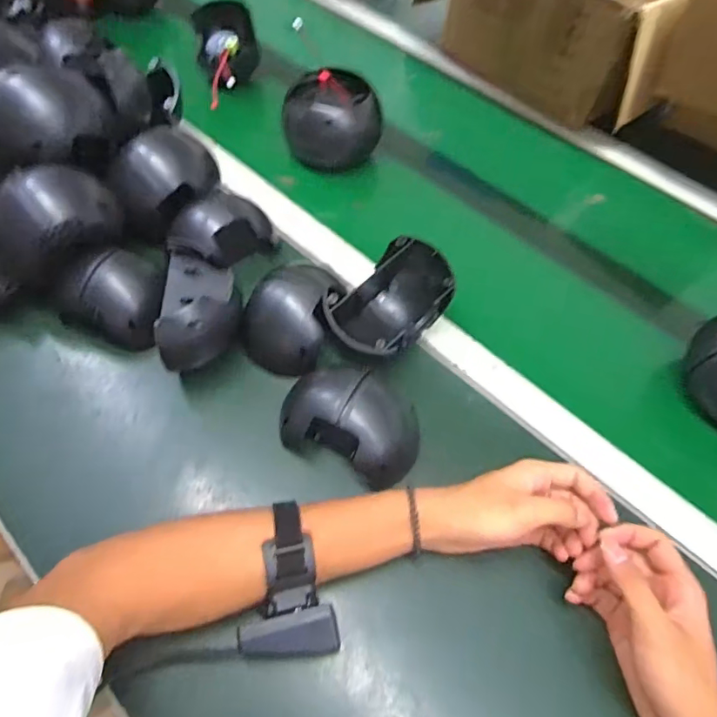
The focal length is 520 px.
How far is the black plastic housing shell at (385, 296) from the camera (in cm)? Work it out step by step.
Opposite edges: (339, 346), (445, 258)
Real size ~ 13.6 cm
Size in pixels = sqrt((445 - 339)**2 + (346 - 258)**2) = 138 px
Depth = focal length * real size / size in pixels = 520 * 13.6 / 138 = 51.2 cm
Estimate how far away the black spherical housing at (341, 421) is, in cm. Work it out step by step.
Opposite edges: (289, 390), (418, 453)
Real size ~ 13.0 cm
Size in pixels = sqrt((418 - 289)**2 + (453 - 390)**2) = 144 px
Depth = focal length * real size / size in pixels = 520 * 13.0 / 144 = 46.9 cm
